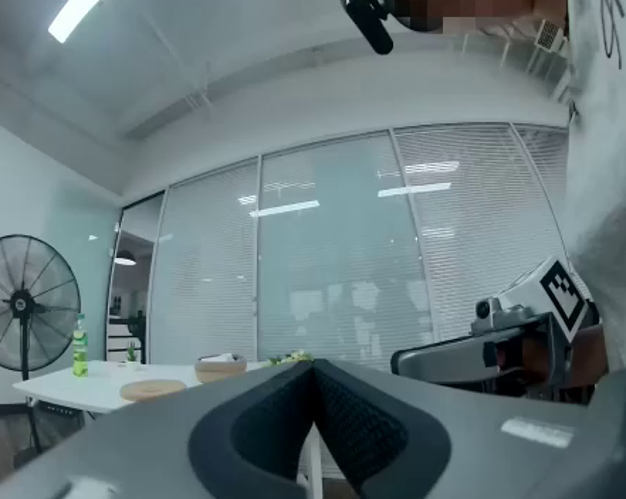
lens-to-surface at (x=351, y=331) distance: 3.9 feet
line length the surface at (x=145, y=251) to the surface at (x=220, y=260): 3.5 feet
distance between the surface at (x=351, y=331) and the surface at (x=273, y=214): 3.2 feet
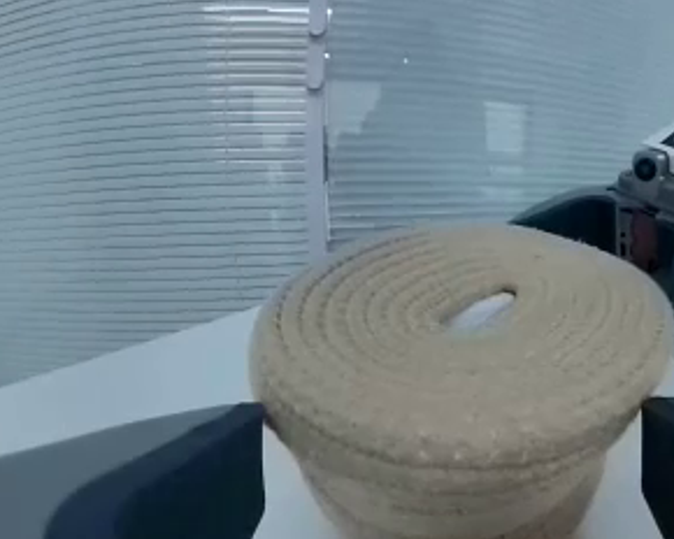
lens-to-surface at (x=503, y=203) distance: 2.2 feet
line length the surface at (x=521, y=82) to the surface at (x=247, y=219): 2.0 feet
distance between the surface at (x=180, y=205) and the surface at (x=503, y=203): 2.1 feet
